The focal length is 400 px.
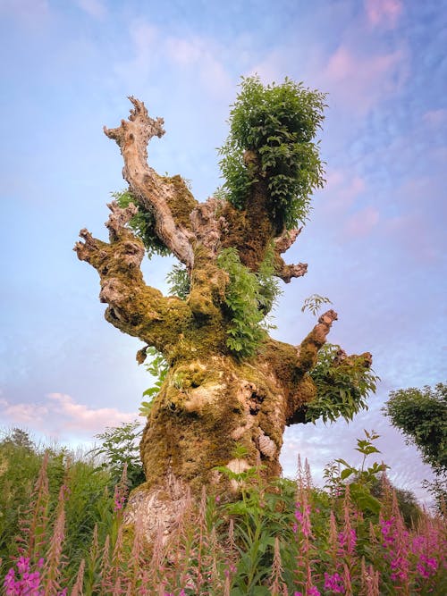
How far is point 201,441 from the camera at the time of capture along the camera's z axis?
5938mm

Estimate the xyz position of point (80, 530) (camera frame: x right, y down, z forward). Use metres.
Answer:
(-1.88, 3.07, 5.21)

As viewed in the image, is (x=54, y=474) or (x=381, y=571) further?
(x=54, y=474)

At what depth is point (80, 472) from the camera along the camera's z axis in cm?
652

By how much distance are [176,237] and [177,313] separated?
112 inches

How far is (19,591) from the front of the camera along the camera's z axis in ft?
6.78

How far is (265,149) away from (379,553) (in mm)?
8898

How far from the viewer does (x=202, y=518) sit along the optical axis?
2.42 metres

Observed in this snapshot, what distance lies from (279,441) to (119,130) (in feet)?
30.1

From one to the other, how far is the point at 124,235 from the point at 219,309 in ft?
8.50

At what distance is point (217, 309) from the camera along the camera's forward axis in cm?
714

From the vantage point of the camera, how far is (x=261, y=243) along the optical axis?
10016 mm

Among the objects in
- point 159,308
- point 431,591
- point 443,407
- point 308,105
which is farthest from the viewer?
point 443,407

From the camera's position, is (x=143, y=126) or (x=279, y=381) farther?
(x=143, y=126)

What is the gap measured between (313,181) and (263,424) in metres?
6.59

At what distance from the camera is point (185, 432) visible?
6.08 metres

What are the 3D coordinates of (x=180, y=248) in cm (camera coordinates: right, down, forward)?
(-103, -117, 939)

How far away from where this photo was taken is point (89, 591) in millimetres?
2510

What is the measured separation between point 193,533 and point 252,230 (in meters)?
8.02

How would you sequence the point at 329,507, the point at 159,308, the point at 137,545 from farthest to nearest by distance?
1. the point at 159,308
2. the point at 329,507
3. the point at 137,545

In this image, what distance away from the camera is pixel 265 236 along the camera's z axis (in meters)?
10.1

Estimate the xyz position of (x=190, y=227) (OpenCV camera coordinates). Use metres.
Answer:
(-0.80, -1.74, 9.74)

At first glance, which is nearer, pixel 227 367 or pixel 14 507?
pixel 14 507
